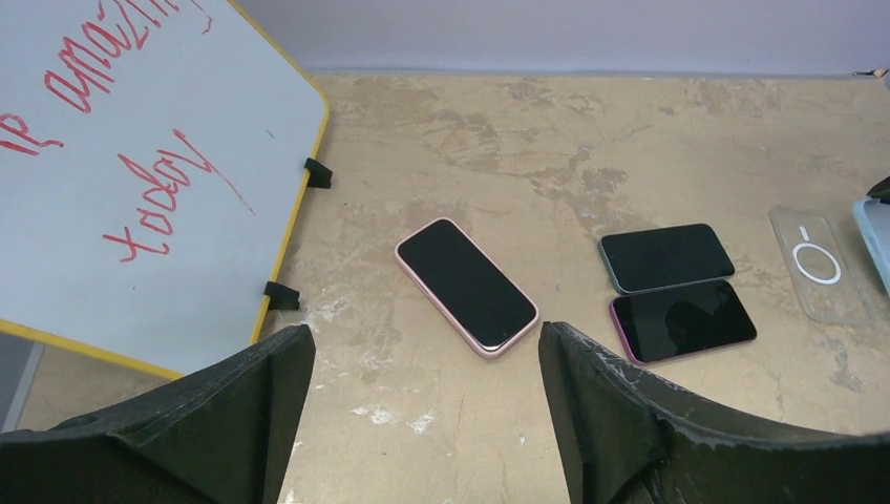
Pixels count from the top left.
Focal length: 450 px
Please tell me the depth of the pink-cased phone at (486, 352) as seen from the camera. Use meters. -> 0.413 meters or so.
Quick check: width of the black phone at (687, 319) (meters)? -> Around 0.070 meters across.
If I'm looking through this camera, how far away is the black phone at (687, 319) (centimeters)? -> Approximately 45.5 centimeters.
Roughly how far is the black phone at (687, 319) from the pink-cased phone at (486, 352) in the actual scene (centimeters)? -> Straight line: 21.3 centimeters.
